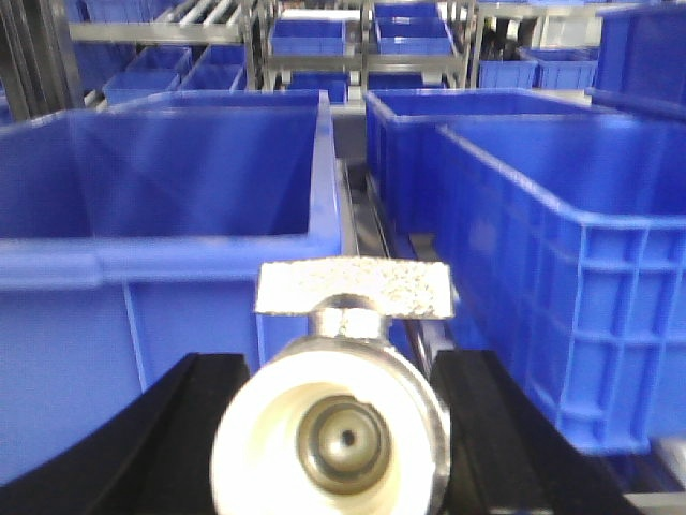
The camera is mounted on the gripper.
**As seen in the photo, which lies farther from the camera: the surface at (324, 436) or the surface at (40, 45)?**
Probably the surface at (40, 45).

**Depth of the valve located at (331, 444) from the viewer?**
It's about 9.3 cm away.

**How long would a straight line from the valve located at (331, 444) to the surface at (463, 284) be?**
The distance is about 47.4 cm.

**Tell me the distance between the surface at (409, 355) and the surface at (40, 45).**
About 77.7 cm.

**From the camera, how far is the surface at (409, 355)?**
Around 49.5 cm.

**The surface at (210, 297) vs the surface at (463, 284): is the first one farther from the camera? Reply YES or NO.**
NO

